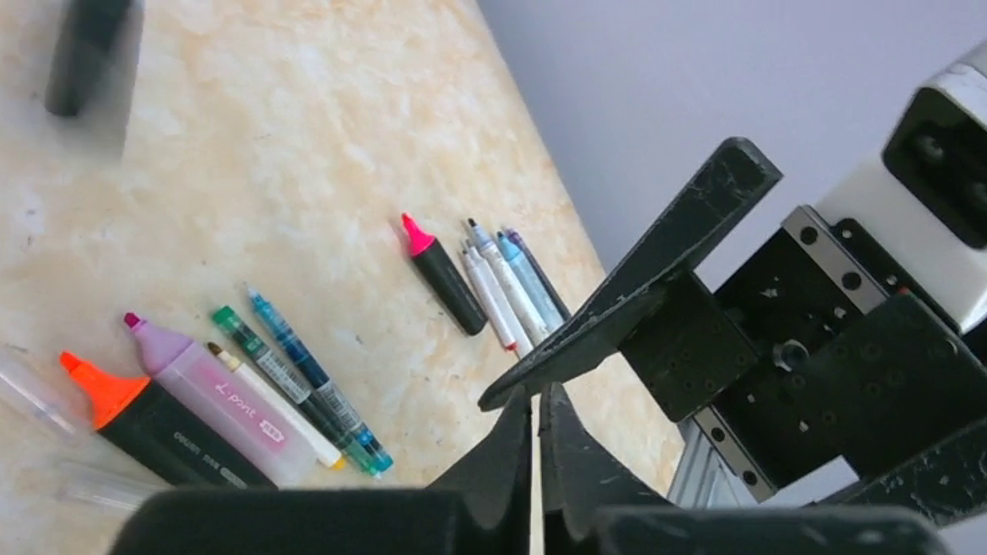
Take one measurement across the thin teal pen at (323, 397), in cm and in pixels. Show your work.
True span ≈ 11.5 cm
Edges: (248, 295), (379, 471)
Apparent span = √((379 - 248)² + (471 - 295)²) = 219 px
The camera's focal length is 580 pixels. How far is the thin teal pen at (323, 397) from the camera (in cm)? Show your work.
Depth = focal length · true span / apparent span = 580 · 11.5 / 219 = 30.5 cm
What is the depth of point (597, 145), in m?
0.689
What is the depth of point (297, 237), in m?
0.329
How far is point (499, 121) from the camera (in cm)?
57.9
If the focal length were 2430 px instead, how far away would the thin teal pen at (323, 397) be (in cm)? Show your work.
Depth = focal length · true span / apparent span = 2430 · 11.5 / 219 = 127.6 cm
